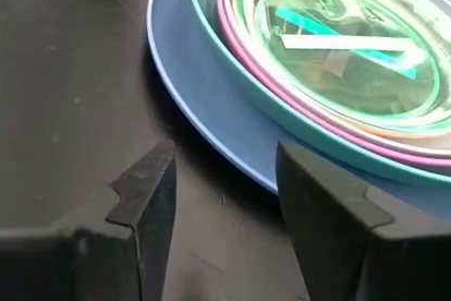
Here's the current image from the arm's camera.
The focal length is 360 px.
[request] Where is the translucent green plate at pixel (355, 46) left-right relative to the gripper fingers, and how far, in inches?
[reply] Should be 3.9 inches right.
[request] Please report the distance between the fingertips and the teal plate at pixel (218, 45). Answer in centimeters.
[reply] Around 9.8 centimeters, I'd say.
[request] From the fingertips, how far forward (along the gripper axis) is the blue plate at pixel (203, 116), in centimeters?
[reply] That'd be 8.4 centimeters.
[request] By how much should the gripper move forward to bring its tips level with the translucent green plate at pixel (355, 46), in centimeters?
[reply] About 14.1 centimeters along the axis.
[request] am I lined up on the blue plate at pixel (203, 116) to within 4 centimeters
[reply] yes
